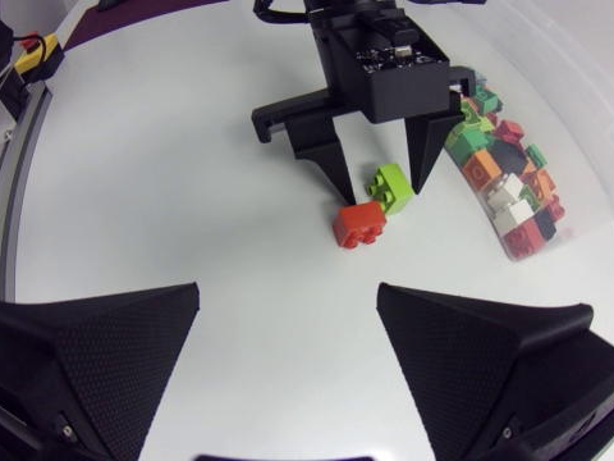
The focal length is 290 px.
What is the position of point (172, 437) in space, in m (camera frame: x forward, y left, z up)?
(0.154, 0.094, -0.151)

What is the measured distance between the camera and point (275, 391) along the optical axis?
18.0 centimetres

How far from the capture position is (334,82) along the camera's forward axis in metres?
0.168

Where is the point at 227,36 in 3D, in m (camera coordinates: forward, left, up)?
(0.339, 0.112, 0.278)

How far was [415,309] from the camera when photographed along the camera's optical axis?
0.258ft

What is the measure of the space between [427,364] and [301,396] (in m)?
0.140

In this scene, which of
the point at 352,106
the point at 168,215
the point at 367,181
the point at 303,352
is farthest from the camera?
the point at 367,181

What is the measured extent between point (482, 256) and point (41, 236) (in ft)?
1.401

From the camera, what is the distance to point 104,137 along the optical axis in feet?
0.814

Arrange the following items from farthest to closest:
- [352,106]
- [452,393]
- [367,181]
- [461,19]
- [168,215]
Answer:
[461,19]
[367,181]
[168,215]
[352,106]
[452,393]

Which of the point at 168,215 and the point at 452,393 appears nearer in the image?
the point at 452,393

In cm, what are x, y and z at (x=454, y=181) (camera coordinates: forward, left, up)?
(27.1, -15.3, 4.9)

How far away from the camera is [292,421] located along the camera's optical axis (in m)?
0.172

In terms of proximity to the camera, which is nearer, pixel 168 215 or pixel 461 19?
pixel 168 215

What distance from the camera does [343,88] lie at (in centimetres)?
15.0

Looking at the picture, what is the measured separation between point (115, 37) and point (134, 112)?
0.811 feet

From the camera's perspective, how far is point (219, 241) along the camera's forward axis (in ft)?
0.718

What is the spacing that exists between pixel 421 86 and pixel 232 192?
0.173 m

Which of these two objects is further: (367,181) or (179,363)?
(367,181)

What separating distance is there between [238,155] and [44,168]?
0.782 ft

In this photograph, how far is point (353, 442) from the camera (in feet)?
0.552

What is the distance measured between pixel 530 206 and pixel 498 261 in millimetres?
68

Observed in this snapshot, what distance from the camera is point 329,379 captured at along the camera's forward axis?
0.613ft
